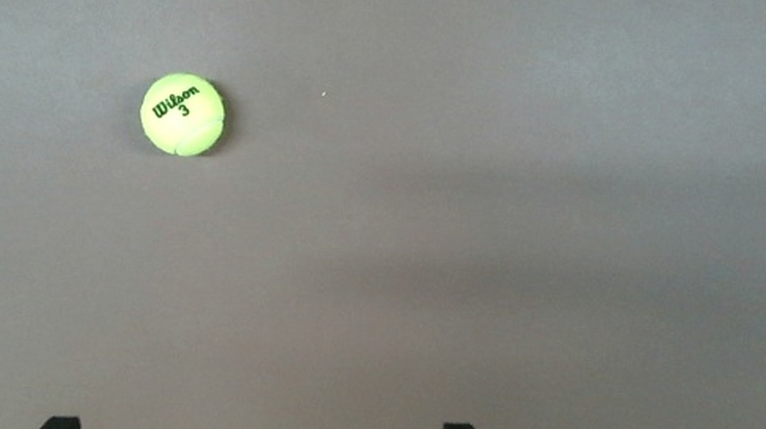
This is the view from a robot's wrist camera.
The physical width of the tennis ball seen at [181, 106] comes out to 2.7 inches.
